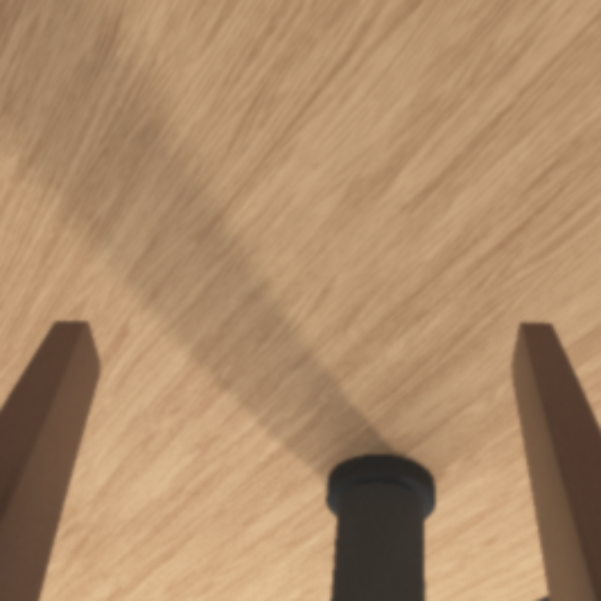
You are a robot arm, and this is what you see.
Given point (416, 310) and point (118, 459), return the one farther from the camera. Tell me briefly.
Point (118, 459) is the more distant one.

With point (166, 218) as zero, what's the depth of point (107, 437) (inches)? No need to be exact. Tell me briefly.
Point (107, 437) is 7 inches farther back.

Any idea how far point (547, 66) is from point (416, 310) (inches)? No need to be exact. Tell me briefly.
About 7 inches.

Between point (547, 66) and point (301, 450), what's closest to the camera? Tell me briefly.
Should be point (547, 66).

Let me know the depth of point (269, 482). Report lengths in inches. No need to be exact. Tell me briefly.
27 inches.

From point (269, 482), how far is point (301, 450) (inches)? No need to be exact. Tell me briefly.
That's roughly 2 inches.

